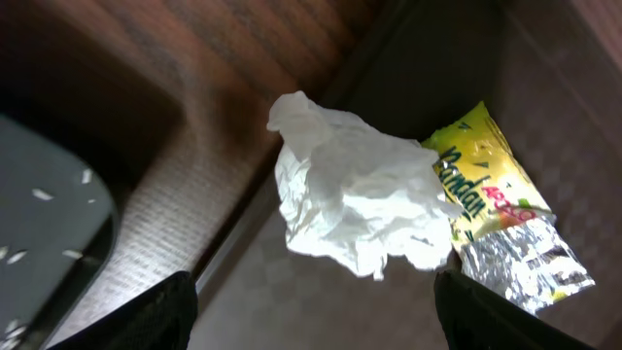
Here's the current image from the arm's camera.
Prompt: Tell me which way, left or right, the TCP should go for the white tissue at column 372, row 180.
Response: right

Prompt: up or down in the picture so the gripper points at the white tissue at column 372, row 180
Response: up

Prompt: Along the gripper's axis, how far is the white tissue at column 372, row 180 ahead of the jaws? In centimetres, please.
Response: 3.4 cm

